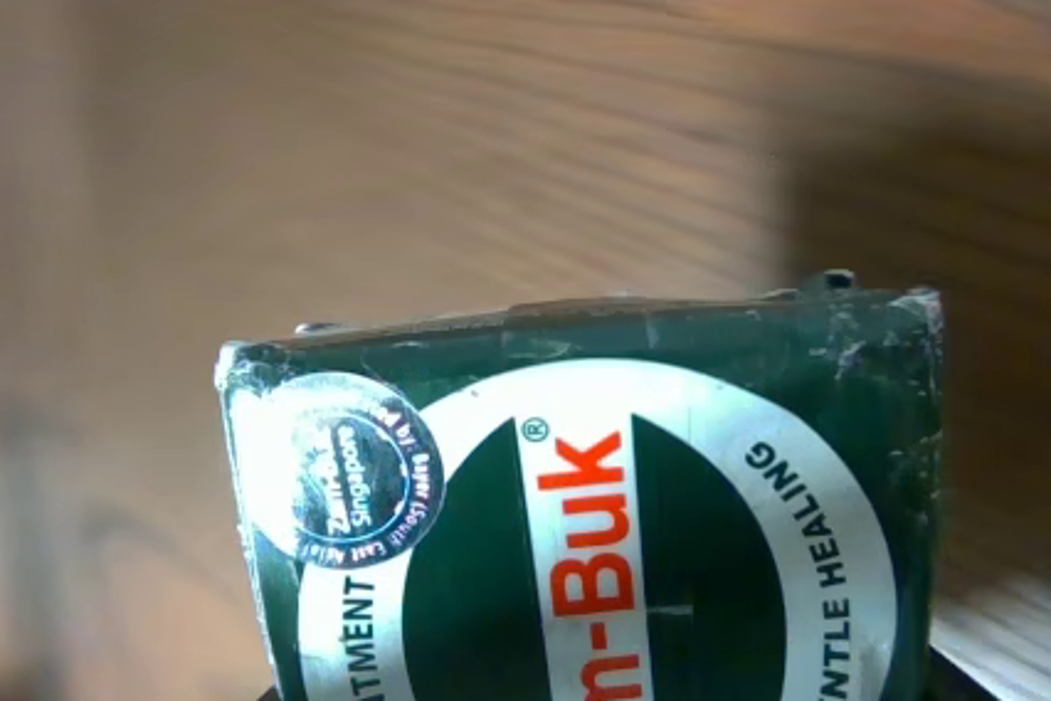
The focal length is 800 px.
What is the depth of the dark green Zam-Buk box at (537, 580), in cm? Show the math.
Real size ≈ 5.8 cm
Edges: (254, 586), (930, 573)
Size in the image = sqrt((930 - 254)^2 + (586 - 573)^2) = 676 px
Depth = focal length * real size / size in the image = 800 * 5.8 / 676 = 6.9 cm
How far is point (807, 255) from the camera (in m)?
0.12
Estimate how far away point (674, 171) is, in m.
0.13
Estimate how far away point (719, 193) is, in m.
0.13
